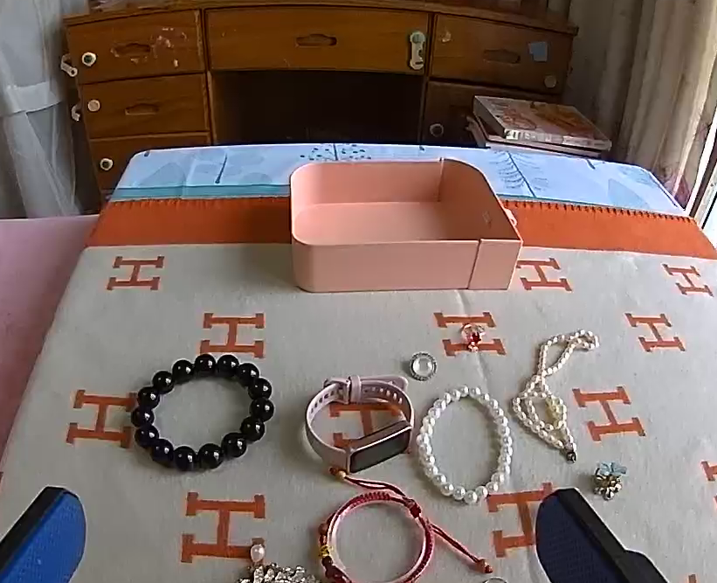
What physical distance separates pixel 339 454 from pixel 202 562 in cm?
9.8

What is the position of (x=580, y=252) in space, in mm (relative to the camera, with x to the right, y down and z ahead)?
(214, -41, 486)

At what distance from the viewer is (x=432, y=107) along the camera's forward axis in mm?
1207

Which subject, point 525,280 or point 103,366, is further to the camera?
point 525,280

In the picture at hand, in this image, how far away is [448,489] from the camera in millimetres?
292

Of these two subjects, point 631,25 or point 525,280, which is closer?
point 525,280

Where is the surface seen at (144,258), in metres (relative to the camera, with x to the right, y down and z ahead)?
(-0.185, -0.031, 0.441)

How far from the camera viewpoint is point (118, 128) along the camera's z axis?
120.6 centimetres

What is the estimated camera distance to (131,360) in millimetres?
356

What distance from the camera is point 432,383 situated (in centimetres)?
35.8

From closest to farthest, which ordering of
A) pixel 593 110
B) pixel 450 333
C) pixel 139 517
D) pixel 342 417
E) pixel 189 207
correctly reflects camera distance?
pixel 139 517, pixel 342 417, pixel 450 333, pixel 189 207, pixel 593 110

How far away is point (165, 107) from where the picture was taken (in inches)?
46.61

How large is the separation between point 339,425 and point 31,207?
1235mm

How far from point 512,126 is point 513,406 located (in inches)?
29.18

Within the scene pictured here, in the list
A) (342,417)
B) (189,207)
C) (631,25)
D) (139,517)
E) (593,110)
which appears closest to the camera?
(139,517)

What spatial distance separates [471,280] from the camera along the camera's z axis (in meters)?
0.426

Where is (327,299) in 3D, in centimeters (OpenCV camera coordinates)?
(-2.3, 0.6, 41.4)

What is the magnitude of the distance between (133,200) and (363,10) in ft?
2.581

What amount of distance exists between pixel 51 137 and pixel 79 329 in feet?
3.592

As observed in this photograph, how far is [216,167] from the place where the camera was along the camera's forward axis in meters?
0.566

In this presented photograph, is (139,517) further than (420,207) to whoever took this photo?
No

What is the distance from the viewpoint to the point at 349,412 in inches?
13.21

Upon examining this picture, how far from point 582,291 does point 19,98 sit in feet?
4.128
